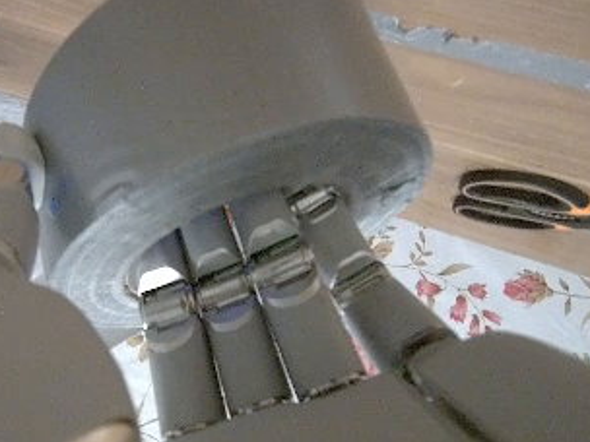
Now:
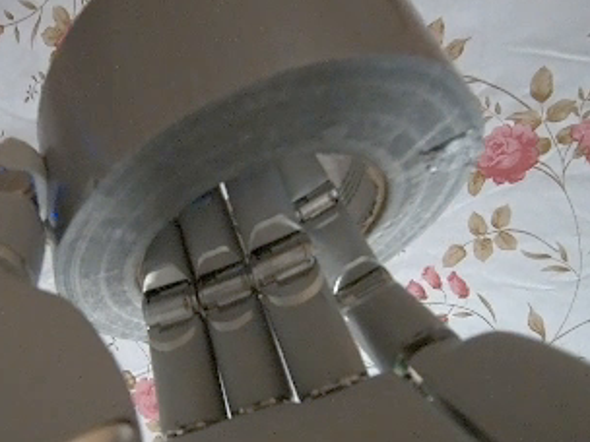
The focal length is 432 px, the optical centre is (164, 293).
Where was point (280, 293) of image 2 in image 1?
moved
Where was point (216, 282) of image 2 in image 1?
moved
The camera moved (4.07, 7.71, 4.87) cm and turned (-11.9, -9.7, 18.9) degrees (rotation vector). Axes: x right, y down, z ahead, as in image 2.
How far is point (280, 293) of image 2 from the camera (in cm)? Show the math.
In image 1: it moved, so can't triangulate
Depth ≈ 9.6 cm
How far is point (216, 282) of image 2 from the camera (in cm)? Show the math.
In image 1: it moved, so can't triangulate
Depth ≈ 10.4 cm
